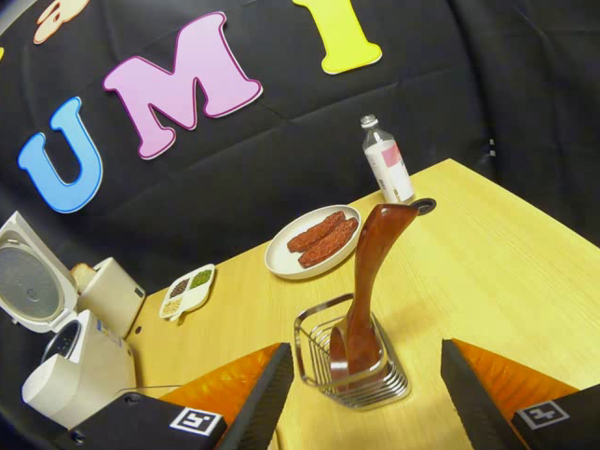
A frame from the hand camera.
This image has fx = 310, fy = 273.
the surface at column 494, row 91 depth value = 24.0 inches.
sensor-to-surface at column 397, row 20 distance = 22.6 inches.
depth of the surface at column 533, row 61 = 17.5 inches.
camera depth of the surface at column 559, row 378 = 5.9 inches.
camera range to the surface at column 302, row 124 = 27.3 inches.
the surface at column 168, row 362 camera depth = 18.0 inches.
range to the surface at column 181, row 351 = 18.6 inches.
